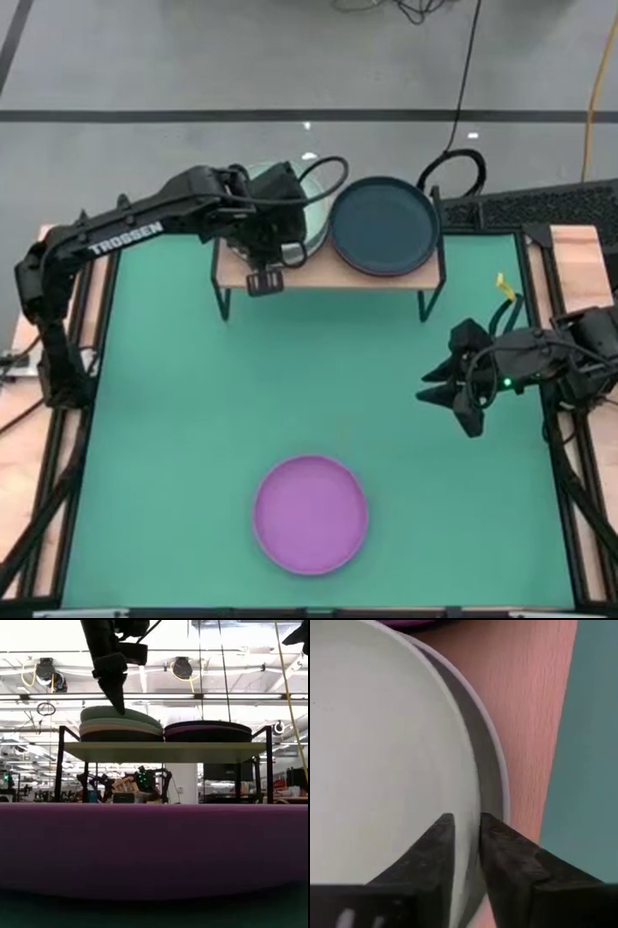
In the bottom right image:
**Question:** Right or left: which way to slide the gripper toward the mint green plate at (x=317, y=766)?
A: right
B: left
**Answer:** B

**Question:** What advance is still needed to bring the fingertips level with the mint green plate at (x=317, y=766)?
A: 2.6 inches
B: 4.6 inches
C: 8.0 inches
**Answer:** A

